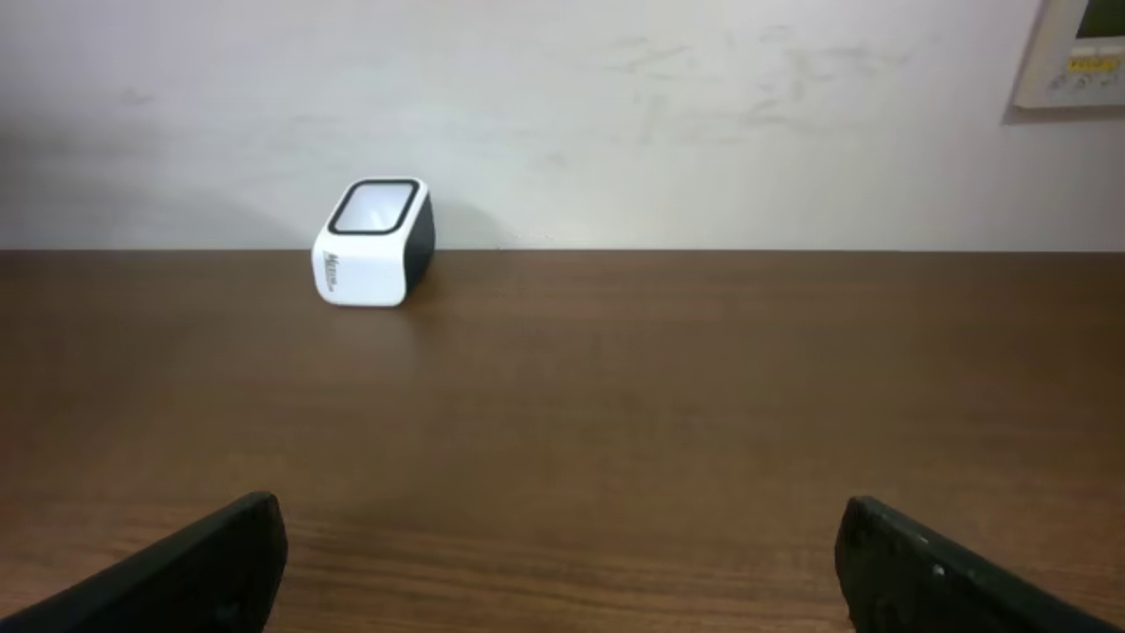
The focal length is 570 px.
**Question:** Width of the white barcode scanner at column 373, row 248 greater than 24 centimeters? (Y/N)
**Answer:** N.

**Question:** i need the depth for the white barcode scanner at column 373, row 248
**Answer:** 50.9 centimeters.

